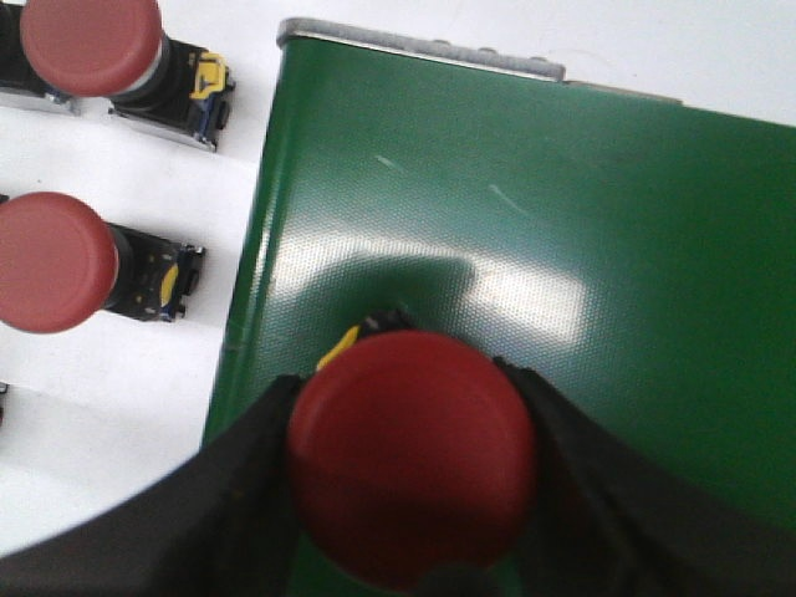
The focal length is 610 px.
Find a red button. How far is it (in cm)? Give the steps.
Pixel: (59, 260)
Edge pixels: (59, 193), (59, 330)
Apparent span = 330 - 193 = 137 px
Actual span ≈ 3.6 cm
Distance from the camera = focal length * actual span / apparent span = 610 * 3.6 / 137 = 16.0 cm
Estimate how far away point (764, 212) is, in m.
0.16
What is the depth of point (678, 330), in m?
0.16
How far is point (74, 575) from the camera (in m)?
0.06
